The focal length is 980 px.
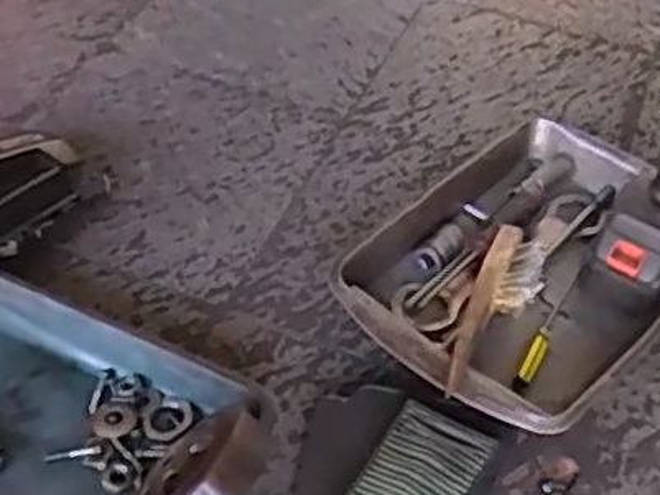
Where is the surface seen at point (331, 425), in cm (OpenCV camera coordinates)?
(0.1, 14.1, 77.8)

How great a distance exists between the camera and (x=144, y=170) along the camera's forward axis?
0.975 meters

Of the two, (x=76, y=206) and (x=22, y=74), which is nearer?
(x=76, y=206)

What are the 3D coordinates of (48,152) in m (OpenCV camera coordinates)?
(-0.252, -0.085, 0.886)

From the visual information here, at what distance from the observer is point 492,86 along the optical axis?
1.121m

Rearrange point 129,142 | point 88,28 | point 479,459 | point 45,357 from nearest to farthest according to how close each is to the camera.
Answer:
point 479,459
point 45,357
point 129,142
point 88,28

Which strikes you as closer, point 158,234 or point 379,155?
point 158,234

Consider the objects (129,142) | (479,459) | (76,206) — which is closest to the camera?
(479,459)

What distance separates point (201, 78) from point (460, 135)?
0.295 meters

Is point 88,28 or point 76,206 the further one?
point 88,28

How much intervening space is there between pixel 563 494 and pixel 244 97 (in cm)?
54.5

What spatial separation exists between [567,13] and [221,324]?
66.5cm

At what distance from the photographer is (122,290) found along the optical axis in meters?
0.863

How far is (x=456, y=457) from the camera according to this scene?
2.392 feet

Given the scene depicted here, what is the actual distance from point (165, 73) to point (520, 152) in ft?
1.313

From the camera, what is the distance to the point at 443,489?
71.2 cm

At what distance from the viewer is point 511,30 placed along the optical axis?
120.1 cm

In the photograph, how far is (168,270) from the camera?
887 millimetres

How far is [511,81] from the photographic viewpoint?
1.131 metres

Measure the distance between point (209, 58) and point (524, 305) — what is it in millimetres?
497

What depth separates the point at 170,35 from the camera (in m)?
1.148

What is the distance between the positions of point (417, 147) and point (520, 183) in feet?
0.392

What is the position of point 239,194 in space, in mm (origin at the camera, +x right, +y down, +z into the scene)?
(-88, -51, 963)
